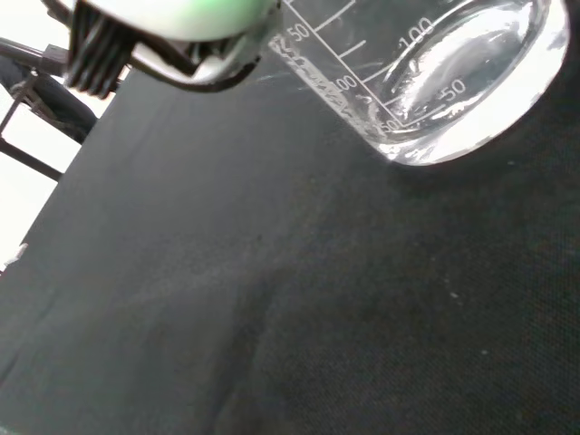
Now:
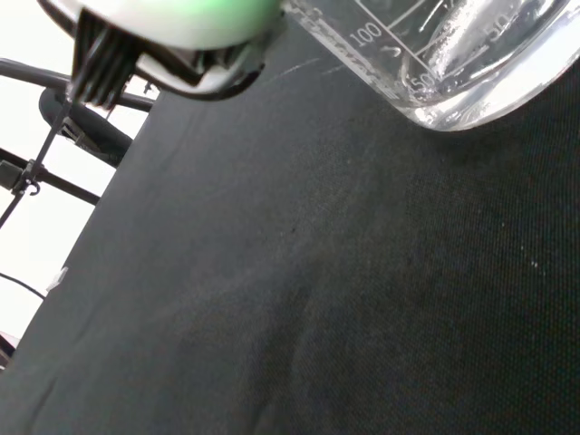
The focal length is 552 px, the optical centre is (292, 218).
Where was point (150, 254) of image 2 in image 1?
[118, 241]
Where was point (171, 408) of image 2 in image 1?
[139, 391]
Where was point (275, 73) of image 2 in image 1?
[247, 78]
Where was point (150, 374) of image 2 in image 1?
[118, 358]
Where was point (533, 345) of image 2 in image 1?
[447, 361]
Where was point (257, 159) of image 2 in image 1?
[227, 162]
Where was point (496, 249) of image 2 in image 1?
[427, 279]
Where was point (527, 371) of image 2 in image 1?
[441, 380]
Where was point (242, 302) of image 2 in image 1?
[209, 299]
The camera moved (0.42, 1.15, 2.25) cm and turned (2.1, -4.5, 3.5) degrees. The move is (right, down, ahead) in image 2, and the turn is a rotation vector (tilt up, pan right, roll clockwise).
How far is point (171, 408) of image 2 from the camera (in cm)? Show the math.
In image 1: (139, 391)
Lens distortion: small
With the camera's turn undone = (139, 391) rotated by (-2.1, 4.5, -3.5) degrees = (194, 418)
Shift in x = 194 - 171 = 23 px
Pixels from centre = 194 - 292 = -98 px
Depth = (focal length * move right - pixels from centre * move ahead) / shift = (552 * 0.42 - (-98) * 2.25) / 23 = (231.84 - (-220.5)) / 23 = 452.34 / 23 = 19.7 cm
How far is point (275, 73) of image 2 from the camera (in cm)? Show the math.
In image 1: (247, 78)
Lens distortion: small
With the camera's turn undone = (247, 78) rotated by (-2.1, 4.5, -3.5) degrees = (283, 101)
Shift in y = 101 - 73 = 28 px
Pixels from centre = 101 - 218 = -117 px
Depth = (focal length * move down - pixels from centre * move ahead) / shift = (552 * 1.15 - (-117) * 2.25) / 28 = (634.8 - (-263.25)) / 28 = 898.05 / 28 = 32.1 cm
